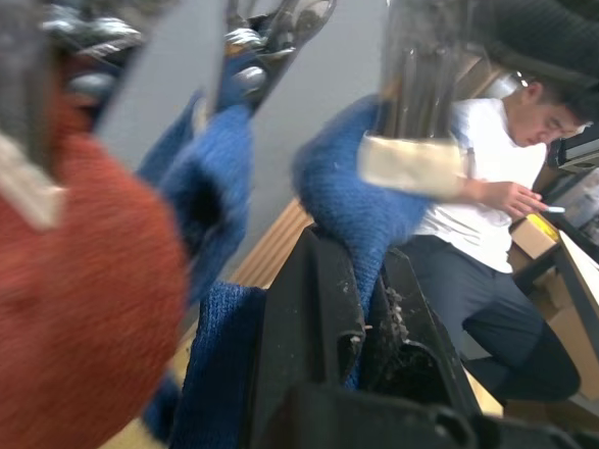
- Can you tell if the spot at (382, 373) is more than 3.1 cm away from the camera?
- yes
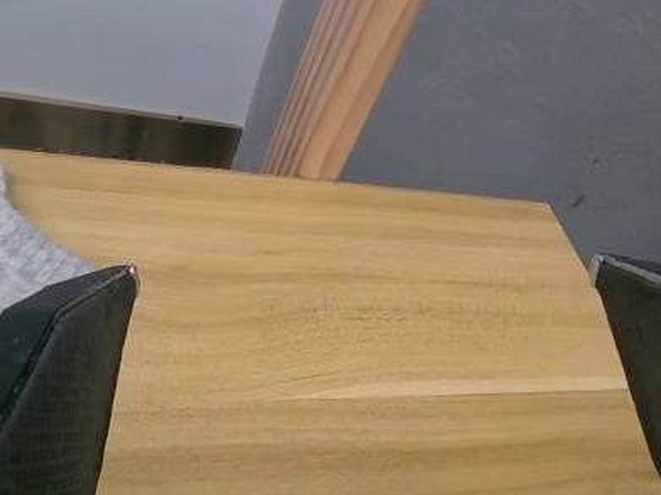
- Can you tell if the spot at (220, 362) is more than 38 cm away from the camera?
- no
